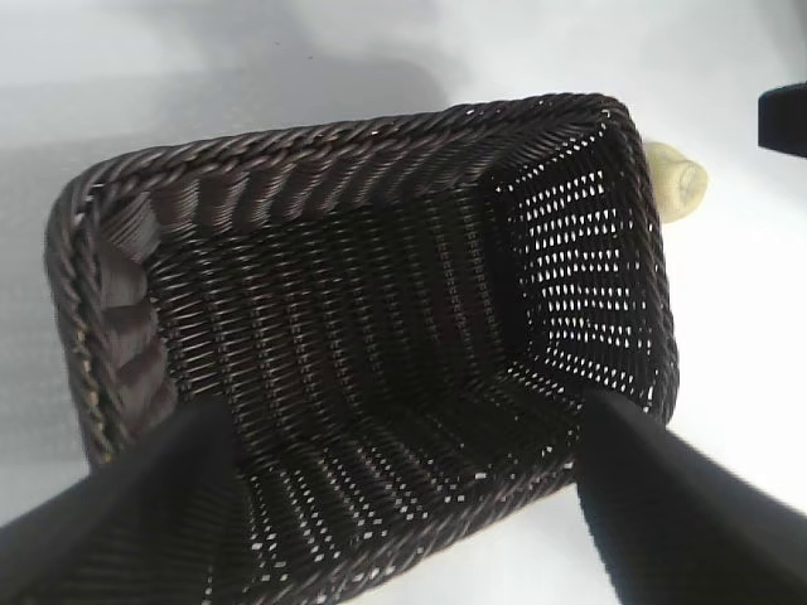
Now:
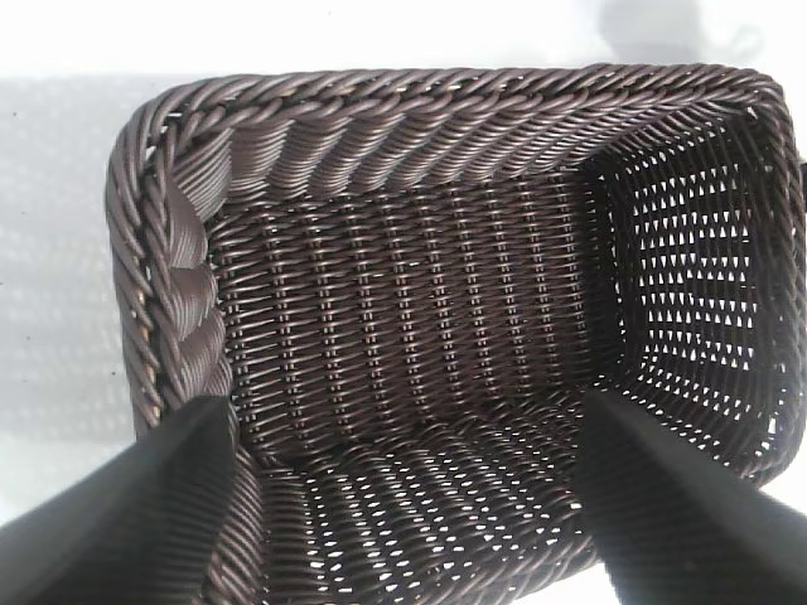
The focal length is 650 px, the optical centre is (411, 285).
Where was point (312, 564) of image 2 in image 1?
[252, 546]
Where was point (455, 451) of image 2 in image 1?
[382, 440]
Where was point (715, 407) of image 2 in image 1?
[605, 381]
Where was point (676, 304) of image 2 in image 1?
[568, 294]
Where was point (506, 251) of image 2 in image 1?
[417, 262]
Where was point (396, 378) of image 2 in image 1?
[326, 382]
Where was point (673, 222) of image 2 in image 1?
[559, 224]
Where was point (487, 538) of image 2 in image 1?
[402, 510]
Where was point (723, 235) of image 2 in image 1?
[597, 232]
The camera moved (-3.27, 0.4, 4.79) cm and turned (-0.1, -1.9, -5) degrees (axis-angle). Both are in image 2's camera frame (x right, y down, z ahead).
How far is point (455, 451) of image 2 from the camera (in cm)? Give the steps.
In image 1: (382, 440)
Lens distortion: small
Without the rotation = (382, 440) rotated by (0.1, 1.9, 5) degrees = (390, 436)
Disparity in x = 390 - 455 = -65 px
Pixels from centre = 390 - 411 = -21 px
Depth = (focal length * move right - pixels from centre * move ahead) / disparity = (650 * (-3.27) - (-21) * 4.79) / (-65) = (-2125.5 - (-100.59)) / (-65) = -2024.91 / (-65) = 31.2 cm
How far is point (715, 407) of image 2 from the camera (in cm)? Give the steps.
In image 1: (605, 381)
Lens distortion: small
Without the rotation = (605, 381) rotated by (0.1, 1.9, 5) degrees = (619, 398)
Disparity in x = 619 - 715 = -96 px
Pixels from centre = 619 - 411 = 208 px
Depth = (focal length * move right - pixels from centre * move ahead) / disparity = (650 * (-3.27) - 208 * 4.79) / (-96) = (-2125.5 - 996.32) / (-96) = -3121.82 / (-96) = 32.5 cm
